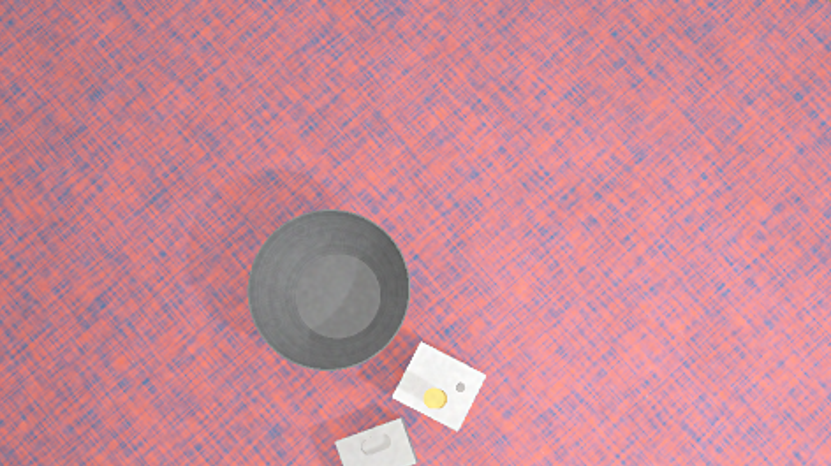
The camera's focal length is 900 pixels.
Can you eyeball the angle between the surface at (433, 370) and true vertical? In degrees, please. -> 90
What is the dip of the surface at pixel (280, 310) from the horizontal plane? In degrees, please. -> 53
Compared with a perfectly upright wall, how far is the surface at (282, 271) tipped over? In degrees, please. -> 37
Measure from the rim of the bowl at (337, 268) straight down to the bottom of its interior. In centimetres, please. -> 5
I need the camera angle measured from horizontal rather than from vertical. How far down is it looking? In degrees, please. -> 78
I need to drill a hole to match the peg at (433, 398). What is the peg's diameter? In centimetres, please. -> 2
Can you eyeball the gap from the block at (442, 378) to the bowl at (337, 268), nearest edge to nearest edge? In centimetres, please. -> 3
